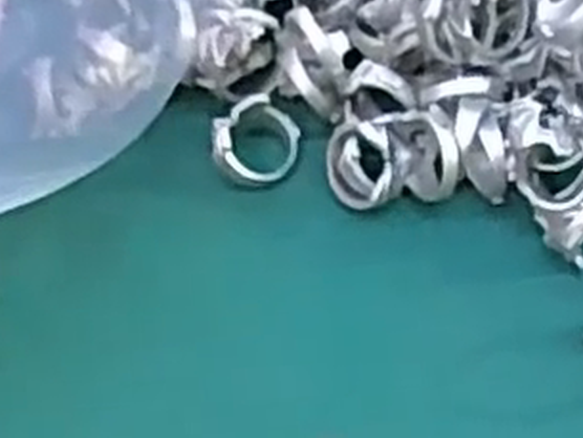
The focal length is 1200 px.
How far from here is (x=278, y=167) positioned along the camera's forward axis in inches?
13.75

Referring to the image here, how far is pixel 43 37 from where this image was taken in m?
0.369

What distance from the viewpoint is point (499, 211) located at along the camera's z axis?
0.334 metres

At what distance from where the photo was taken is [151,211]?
1.144 feet

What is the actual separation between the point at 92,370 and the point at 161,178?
60 mm

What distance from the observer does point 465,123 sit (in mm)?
323

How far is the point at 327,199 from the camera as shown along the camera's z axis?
13.45 inches

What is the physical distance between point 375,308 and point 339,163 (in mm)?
44

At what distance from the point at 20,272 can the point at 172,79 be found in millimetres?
72

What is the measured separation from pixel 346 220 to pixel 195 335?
52mm

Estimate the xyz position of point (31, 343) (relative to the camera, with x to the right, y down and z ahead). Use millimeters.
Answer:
(-67, 33, 330)

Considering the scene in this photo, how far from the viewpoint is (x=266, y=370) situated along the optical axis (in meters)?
0.318

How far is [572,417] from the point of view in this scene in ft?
0.974

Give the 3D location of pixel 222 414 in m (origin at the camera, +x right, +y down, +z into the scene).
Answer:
(-0.017, 0.050, 0.313)

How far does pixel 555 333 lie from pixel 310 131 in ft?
0.309

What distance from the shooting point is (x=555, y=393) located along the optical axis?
30.1cm

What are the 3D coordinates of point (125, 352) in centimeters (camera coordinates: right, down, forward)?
(-4.3, 3.5, 32.6)
